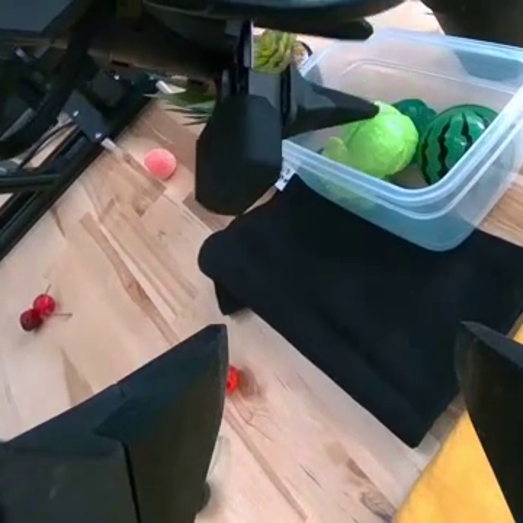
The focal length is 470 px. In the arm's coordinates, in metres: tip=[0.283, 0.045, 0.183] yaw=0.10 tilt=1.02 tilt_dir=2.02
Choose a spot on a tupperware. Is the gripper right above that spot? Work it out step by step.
Tupperware: at (490, 160)
Spot straight below the gripper: (503, 467)
Error right in the image ≈ 0.038 m, ignoring height (the point only appears left of the landing spot because of the viewpoint)
Error up in the image ≈ 0.152 m
Image right, in the arm's axes = (cos(yaw), sin(yaw)) = (cos(0.10), sin(0.10)) = (0.995, 0.100)
Image up, in the arm's axes = (-sin(yaw), cos(yaw)) = (-0.100, 0.995)
Move = error right * image right + error up * image up = 0.038 * (0.995, 0.100) + 0.152 * (-0.100, 0.995) = (0.023, 0.155) m
Target = tip + move = (0.283, 0.045) + (0.023, 0.155) = (0.306, 0.200) m
Length of the move = sqrt(0.023^2 + 0.155^2) = 0.157 m
Lined up (within 0.02 m)? 0.157 >= 0.02, so no
